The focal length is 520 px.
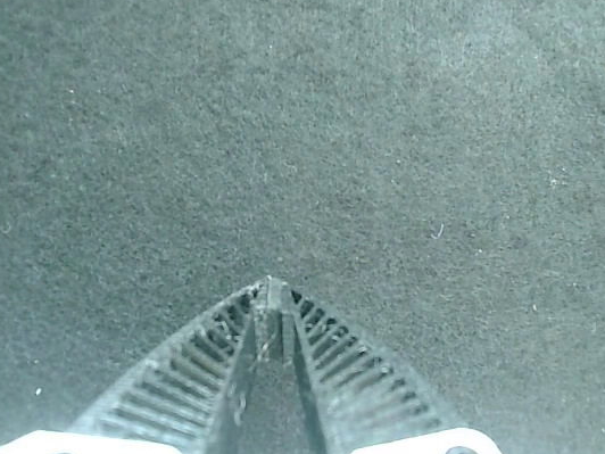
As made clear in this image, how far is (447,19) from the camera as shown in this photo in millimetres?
148

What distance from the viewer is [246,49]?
0.476 ft

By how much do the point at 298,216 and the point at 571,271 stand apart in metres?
0.075

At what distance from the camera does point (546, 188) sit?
143 millimetres

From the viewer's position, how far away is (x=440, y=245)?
0.461ft

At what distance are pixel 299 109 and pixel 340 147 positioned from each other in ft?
0.051

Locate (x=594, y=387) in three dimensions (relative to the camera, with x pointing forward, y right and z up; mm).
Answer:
(138, 76, -42)

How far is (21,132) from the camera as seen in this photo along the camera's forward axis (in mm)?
141

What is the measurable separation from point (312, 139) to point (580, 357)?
0.301 feet

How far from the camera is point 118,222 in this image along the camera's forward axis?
0.139m

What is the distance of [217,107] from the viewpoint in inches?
5.64

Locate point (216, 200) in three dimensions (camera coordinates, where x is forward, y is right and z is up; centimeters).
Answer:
(14.0, -2.3, 0.7)

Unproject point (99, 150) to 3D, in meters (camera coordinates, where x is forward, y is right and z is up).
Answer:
(0.141, -0.056, 0.021)

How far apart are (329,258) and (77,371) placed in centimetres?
7.2

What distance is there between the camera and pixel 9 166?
0.459 ft

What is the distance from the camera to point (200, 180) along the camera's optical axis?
141mm

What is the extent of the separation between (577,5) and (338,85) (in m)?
0.074

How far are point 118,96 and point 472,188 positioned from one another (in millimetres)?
101
